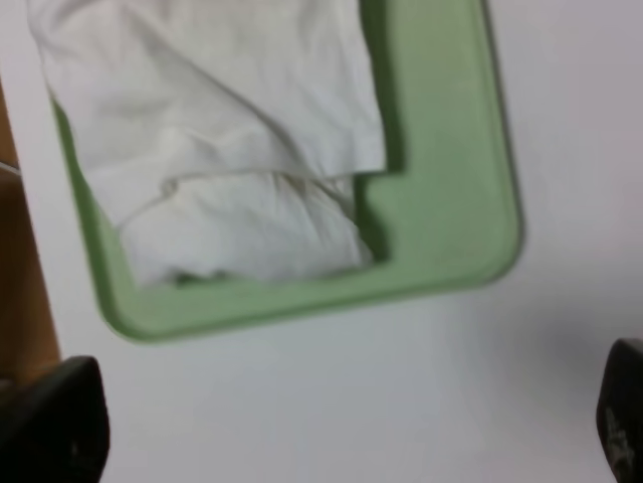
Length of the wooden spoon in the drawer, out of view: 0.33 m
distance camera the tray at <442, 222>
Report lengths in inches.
Somewhere near 13.5 inches.

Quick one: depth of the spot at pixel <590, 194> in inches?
It's 12.9 inches away.

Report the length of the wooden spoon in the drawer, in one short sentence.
The wooden spoon in the drawer is 0.33 m long.

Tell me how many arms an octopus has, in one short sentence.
An octopus has eight arms.

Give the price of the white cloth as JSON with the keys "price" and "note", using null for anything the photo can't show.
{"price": null, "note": "The photo doesn't show what the cloth cost, so I can't tell."}

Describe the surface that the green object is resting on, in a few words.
A plain, pale, flat surface.

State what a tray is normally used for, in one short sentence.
A tray is normally used for holding or carrying things.

